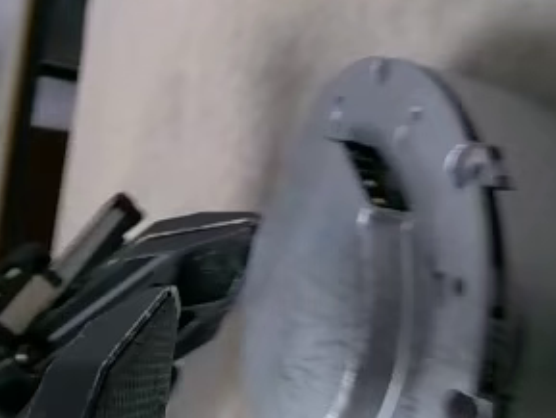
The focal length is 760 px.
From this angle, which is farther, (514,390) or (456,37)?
(456,37)

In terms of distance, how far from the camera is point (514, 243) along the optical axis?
9.2 centimetres

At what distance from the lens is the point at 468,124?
100 millimetres

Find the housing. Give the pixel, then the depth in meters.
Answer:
[553,320], 0.092 meters

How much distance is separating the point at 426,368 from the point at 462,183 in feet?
0.079

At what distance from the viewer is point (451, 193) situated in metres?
0.098

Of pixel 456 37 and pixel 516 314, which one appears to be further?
pixel 456 37

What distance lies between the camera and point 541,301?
91 mm

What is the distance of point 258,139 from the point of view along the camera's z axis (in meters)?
0.257

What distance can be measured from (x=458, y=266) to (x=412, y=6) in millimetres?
98

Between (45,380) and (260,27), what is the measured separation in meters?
0.207

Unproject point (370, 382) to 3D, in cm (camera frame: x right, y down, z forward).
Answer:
(1.3, 2.4, 10.2)

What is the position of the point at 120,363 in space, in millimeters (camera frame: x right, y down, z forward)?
(-17, 16, 82)

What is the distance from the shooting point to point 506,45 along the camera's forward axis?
0.142 m

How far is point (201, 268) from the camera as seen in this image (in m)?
0.198

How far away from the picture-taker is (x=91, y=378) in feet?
0.255
